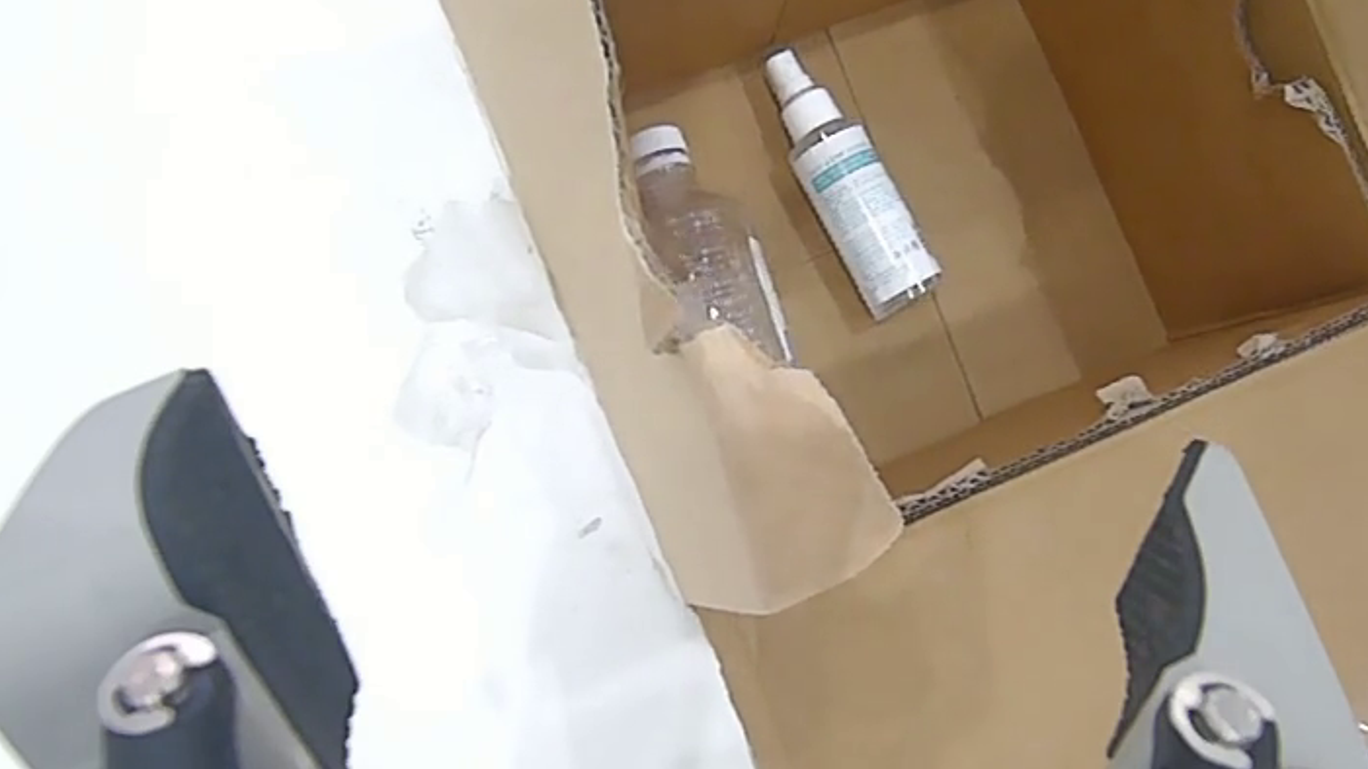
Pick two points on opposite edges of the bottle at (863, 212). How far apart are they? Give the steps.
True size ≈ 14.3 cm
Opposite edges: (776, 51), (911, 302)
Apparent size = √((911 - 776)² + (302 - 51)²) = 285 px
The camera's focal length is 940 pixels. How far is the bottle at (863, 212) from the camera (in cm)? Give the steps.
Distance = focal length · true size / apparent size = 940 · 14.3 / 285 = 47.2 cm
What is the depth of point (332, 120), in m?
0.456
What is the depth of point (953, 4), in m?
0.492
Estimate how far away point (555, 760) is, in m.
0.443
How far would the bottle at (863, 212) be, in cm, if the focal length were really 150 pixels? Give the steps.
Distance = focal length · true size / apparent size = 150 · 14.3 / 285 = 7.5 cm
